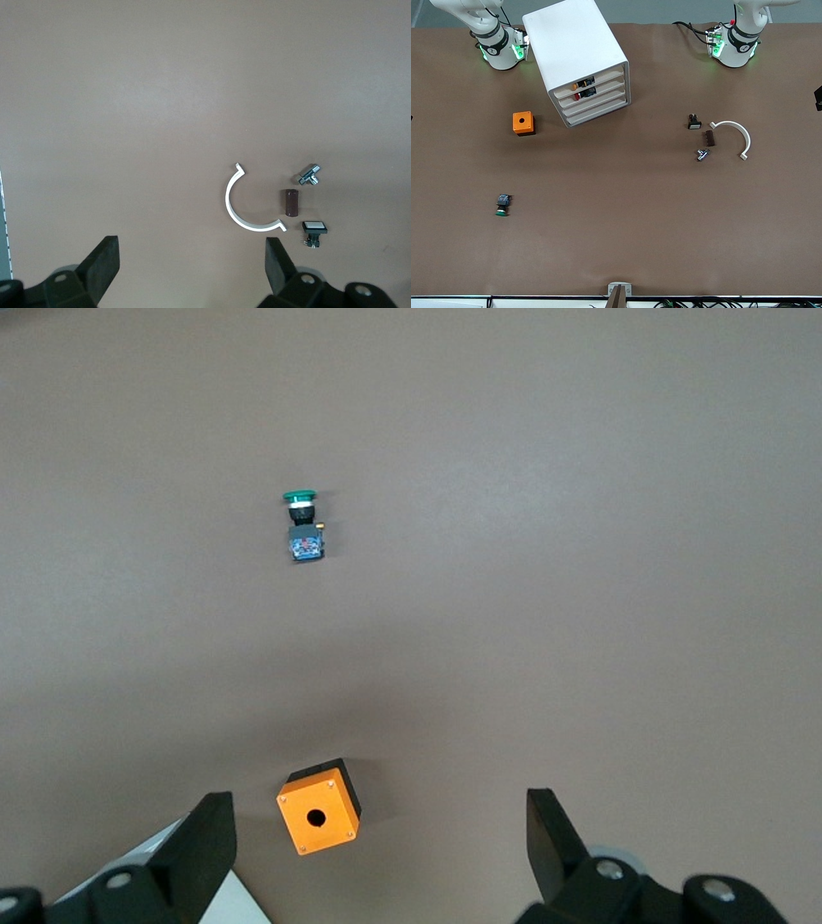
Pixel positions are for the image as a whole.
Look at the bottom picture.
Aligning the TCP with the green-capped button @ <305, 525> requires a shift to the left.
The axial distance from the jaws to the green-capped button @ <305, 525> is 41.8 centimetres.
